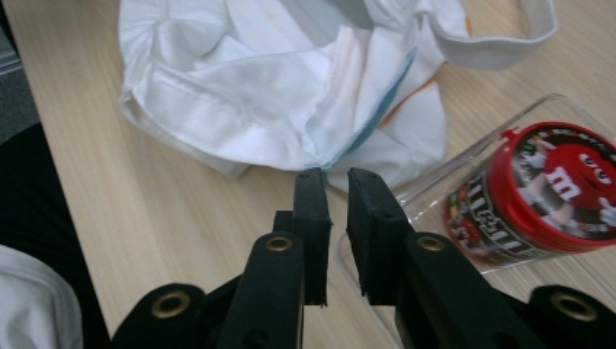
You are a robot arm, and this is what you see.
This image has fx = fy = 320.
In this picture, how far from the camera is pixel (x=291, y=143)?
A. 0.17 m B. 0.71 m C. 0.28 m D. 0.44 m
Answer:
A
Where along the depth axis is pixel (x=118, y=53), counting from the camera?
A. 0.58 m B. 0.28 m
Answer:
B
Distance from camera to pixel (x=268, y=261): does it exceed 0.029 m?
A. No B. Yes
Answer:
B
What distance separates pixel (x=128, y=230) from the camera?
A. 0.22 m B. 0.45 m
Answer:
A
In the actual world, pixel (x=291, y=143) is how far from pixel (x=483, y=119)?
A. 0.18 m B. 0.34 m
Answer:
A
How far is pixel (x=400, y=265) from me, looking through this camera?
A. 0.08 m B. 0.04 m
Answer:
A
Please determine whether pixel (x=593, y=159) is closer to the camera than pixel (x=483, y=119).
A. Yes B. No
Answer:
A
Estimate the real-world distance between pixel (x=400, y=265) and pixel (x=118, y=53).
A. 0.63 m B. 0.31 m C. 0.15 m D. 1.28 m
Answer:
B
